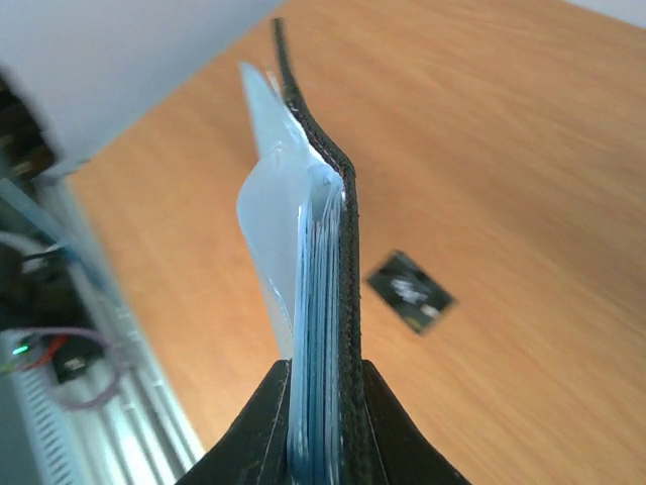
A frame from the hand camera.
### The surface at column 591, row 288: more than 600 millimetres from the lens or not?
No.

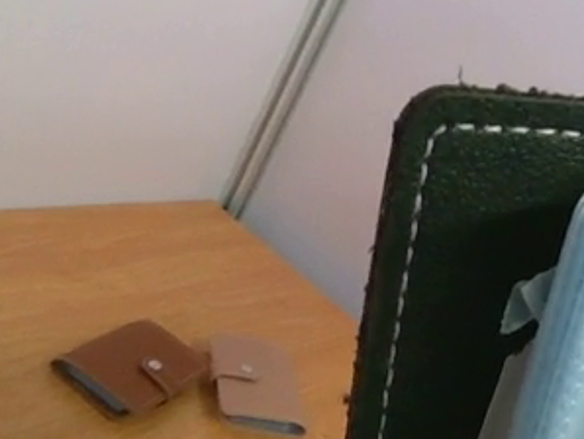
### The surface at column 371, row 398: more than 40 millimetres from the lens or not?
Yes.

